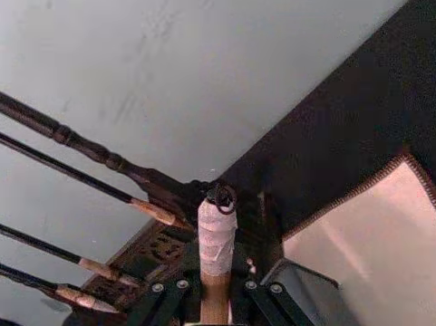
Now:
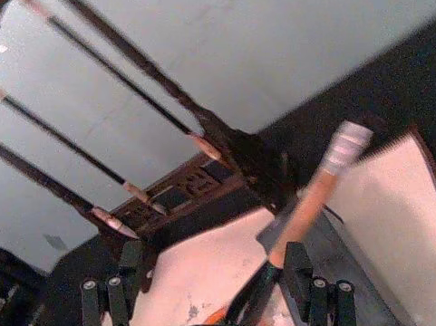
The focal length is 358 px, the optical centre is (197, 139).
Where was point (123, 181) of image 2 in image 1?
[78, 258]
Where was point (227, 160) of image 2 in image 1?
[185, 223]
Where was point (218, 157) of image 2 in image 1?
[172, 221]
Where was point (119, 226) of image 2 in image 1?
[92, 304]
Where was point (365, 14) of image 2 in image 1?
[325, 10]
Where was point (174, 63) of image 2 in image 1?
[124, 105]
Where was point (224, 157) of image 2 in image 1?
[180, 219]
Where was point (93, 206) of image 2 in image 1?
[57, 287]
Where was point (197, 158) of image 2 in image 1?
[152, 223]
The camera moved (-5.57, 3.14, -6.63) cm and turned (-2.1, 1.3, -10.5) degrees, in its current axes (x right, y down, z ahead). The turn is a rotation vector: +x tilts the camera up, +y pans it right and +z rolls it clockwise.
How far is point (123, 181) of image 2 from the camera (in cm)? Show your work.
Match in image 1: (78, 258)
Lens distortion: small
Corrected for the turn = (78, 258) rotated by (2.1, -1.3, 10.5) degrees = (52, 220)
Shift in x = 52 - 123 = -71 px
Pixels from centre = 52 - 197 = -145 px
Depth = (focal length * move right - pixels from centre * move ahead) / shift = (358 * (-5.57) - (-145) * (-6.63)) / (-71) = (-1994.06 - 961.35) / (-71) = -2955.41 / (-71) = 41.6 cm
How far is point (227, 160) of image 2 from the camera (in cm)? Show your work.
Match in image 1: (185, 223)
Lens distortion: small
Corrected for the turn = (185, 223) rotated by (2.1, -1.3, 10.5) degrees = (163, 205)
Shift in x = 163 - 227 = -64 px
Pixels from centre = 163 - 197 = -34 px
Depth = (focal length * move right - pixels from centre * move ahead) / shift = (358 * (-5.57) - (-34) * (-6.63)) / (-64) = (-1994.06 - 225.42) / (-64) = -2219.48 / (-64) = 34.7 cm
